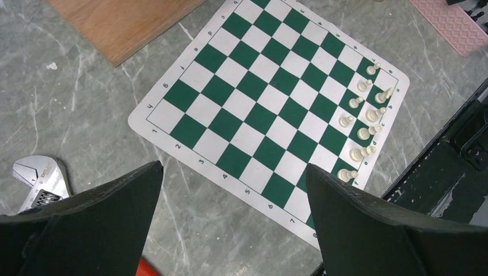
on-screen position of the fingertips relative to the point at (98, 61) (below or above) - below
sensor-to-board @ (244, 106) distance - 36 cm
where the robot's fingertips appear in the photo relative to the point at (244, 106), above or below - below
